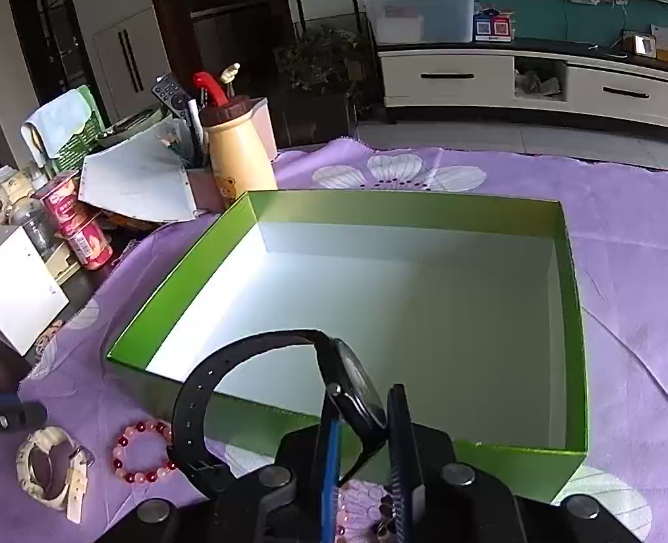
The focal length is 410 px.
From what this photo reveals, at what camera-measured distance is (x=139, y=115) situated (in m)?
0.588

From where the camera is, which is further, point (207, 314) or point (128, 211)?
point (128, 211)

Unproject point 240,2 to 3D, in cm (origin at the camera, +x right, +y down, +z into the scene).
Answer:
(-91.3, -248.8, 308.4)

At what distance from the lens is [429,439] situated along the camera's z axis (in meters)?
0.085

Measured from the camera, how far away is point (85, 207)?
1.481ft

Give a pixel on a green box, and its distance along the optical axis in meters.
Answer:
(571,354), 0.187 meters

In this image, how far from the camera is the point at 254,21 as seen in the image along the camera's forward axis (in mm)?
3132

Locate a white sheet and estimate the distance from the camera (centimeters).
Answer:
[136,183], 47.4 centimeters

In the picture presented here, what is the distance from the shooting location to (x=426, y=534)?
0.196 feet

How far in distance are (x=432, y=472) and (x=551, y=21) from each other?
2.164 m

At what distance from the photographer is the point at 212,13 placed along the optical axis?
264.3 cm

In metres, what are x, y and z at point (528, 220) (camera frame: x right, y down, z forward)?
(0.149, -0.041, 0.286)

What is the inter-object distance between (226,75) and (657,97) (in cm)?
185.5

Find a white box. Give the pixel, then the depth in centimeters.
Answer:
(18, 288), 36.4 centimeters

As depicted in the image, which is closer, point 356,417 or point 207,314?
point 356,417

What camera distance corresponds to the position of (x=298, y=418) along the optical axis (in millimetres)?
175

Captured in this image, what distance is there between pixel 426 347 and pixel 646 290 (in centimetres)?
20.6

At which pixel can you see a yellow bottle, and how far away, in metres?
(235, 150), 0.433 metres

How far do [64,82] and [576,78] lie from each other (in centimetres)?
400.4

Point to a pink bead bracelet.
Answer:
(144,451)

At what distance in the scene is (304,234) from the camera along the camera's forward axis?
1.240 ft

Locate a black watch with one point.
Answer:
(357, 387)

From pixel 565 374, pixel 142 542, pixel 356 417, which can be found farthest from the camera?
pixel 565 374
